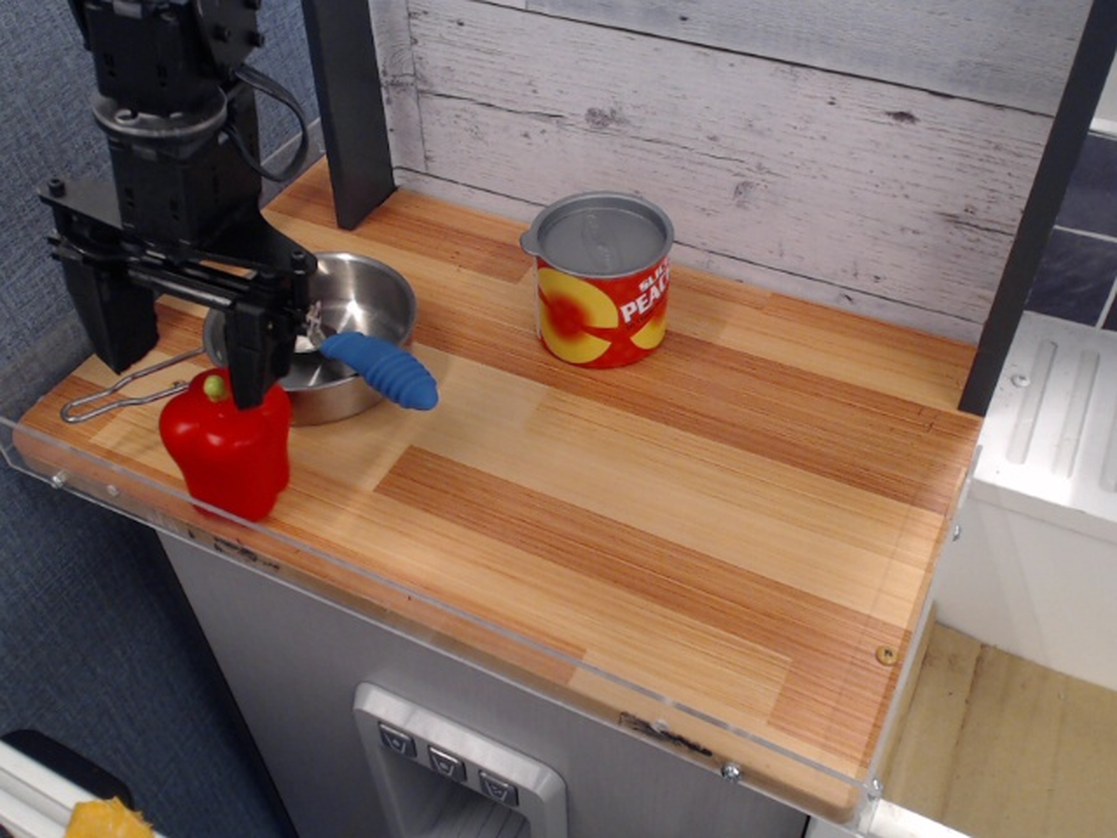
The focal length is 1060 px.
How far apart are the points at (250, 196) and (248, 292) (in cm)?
4.0
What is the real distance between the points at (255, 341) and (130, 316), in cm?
6.6
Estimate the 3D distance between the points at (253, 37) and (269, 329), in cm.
9.5
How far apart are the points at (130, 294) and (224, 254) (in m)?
0.064
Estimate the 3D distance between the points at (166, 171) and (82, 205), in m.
0.049
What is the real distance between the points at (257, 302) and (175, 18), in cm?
9.4
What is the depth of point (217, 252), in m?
0.354
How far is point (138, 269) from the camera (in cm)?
37.5
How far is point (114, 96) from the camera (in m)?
0.324
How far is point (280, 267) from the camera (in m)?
0.353
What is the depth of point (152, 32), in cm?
30.9
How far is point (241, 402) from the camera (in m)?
0.390
